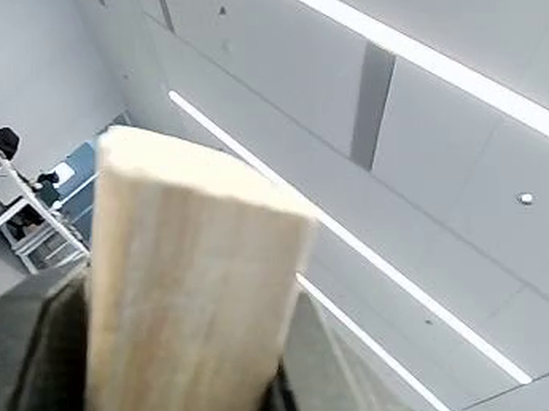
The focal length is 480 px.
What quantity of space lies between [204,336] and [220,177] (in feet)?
0.07

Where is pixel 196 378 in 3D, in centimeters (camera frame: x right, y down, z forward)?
(-1.0, 2.3, 6.2)

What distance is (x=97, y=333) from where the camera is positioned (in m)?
0.06

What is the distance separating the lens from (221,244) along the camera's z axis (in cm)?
6.0

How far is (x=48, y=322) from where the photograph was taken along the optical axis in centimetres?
6.2

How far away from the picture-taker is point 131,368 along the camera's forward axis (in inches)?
2.37

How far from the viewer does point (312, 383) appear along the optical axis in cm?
6.3

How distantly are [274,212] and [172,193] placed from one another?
13mm

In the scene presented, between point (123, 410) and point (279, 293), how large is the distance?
0.03m

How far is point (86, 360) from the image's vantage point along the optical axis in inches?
2.56

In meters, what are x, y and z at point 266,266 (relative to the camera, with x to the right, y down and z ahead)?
(-0.001, 0.008, 0.062)

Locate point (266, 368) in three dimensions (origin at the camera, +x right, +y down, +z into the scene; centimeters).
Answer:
(-0.1, 2.2, 6.4)

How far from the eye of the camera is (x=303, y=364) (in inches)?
2.57

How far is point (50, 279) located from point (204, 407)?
0.03 metres

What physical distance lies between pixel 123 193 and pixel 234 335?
2.3 cm

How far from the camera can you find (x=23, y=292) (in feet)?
0.22

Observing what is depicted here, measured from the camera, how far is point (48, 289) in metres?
0.07
